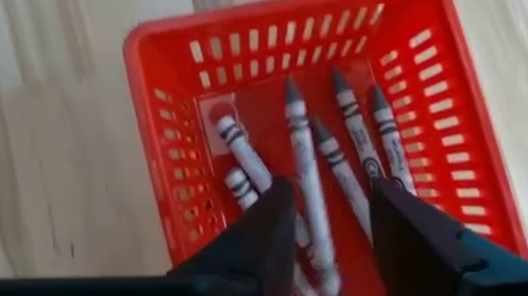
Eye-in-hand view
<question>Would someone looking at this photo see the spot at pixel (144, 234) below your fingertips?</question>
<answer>Yes.</answer>
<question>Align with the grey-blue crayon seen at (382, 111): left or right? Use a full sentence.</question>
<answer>Measured against the claw, the grey-blue crayon seen at (382, 111) lies right.</answer>
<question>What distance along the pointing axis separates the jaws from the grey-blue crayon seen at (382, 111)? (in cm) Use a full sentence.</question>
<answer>Measured along the approach axis, the fingertips are short of the grey-blue crayon seen at (382, 111) by 7.8 centimetres.</answer>
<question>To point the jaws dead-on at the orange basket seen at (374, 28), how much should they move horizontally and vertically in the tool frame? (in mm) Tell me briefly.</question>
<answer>It's 19 millimetres right and 36 millimetres up.</answer>
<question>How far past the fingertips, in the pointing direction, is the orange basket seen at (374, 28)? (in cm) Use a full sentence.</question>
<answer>Ignoring sideways offset, the orange basket seen at (374, 28) is ahead of the fingertips along the approach axis by 7.4 centimetres.</answer>
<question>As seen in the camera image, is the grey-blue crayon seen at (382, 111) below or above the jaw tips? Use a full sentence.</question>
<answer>The grey-blue crayon seen at (382, 111) appears above the jaw tips in the camera image.</answer>
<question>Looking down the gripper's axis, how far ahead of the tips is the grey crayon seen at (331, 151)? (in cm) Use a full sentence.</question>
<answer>Along the tool axis, the grey crayon seen at (331, 151) sits beyond the tool tip by 6.7 centimetres.</answer>
